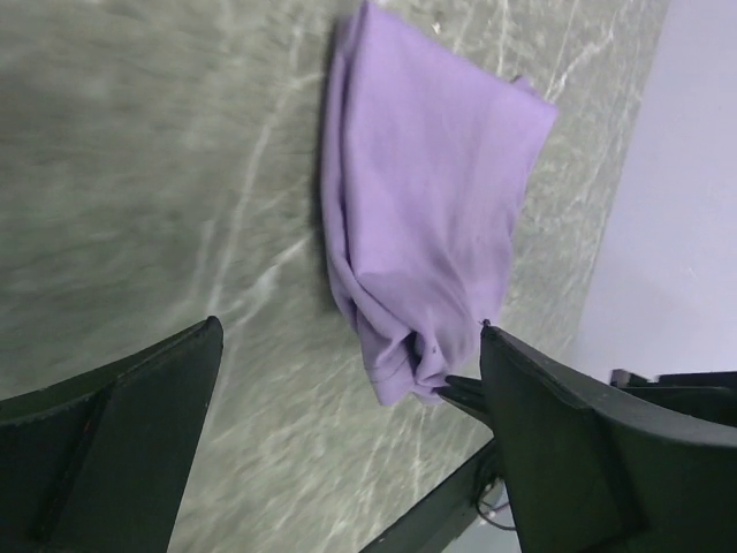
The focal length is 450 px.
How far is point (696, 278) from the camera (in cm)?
70.9
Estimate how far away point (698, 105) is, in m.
0.681
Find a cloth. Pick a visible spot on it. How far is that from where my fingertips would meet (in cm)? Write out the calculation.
Where the fingertips would meet: pixel (348, 333), depth ~ 14.9 cm
Cloth: pixel (433, 141), depth ~ 26.8 cm
Forward = object depth - fingertip depth = 26.8 - 14.9 = 11.9 cm
Right of the fingertips ~ 4.6 cm
Down from the fingertips ~ -10.0 cm
Total distance = sqrt(forward**2 + right**2 + down**2) = sqrt(11.9**2 + 4.6**2 + (-10.0)**2) = 16.2 cm
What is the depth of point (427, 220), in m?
0.284
